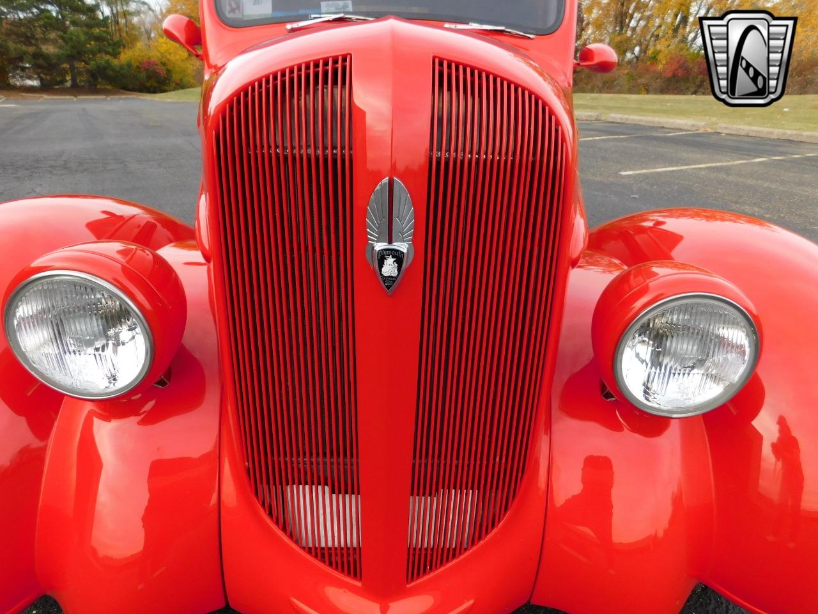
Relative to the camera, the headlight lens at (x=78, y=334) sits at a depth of 91.5 centimetres.
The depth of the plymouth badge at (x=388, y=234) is 83.4 centimetres.
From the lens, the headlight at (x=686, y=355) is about 93.1 centimetres away.
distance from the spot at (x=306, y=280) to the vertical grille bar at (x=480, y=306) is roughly 21.4 centimetres
